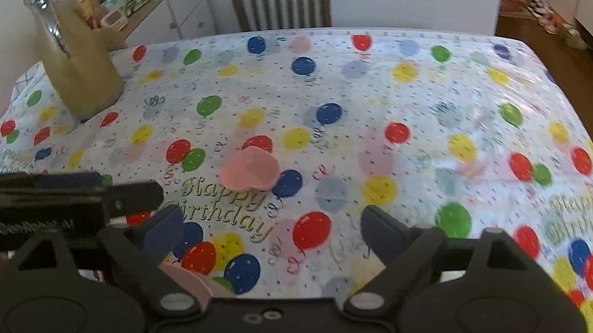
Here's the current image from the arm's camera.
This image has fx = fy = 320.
The pink bowl at (252,168): which way does the balloon-print cloth at (456,133) have to move to get there, right or left?

left

Does the pink bowl at (252,168) measure narrower than 10 cm? Return a boolean.

true

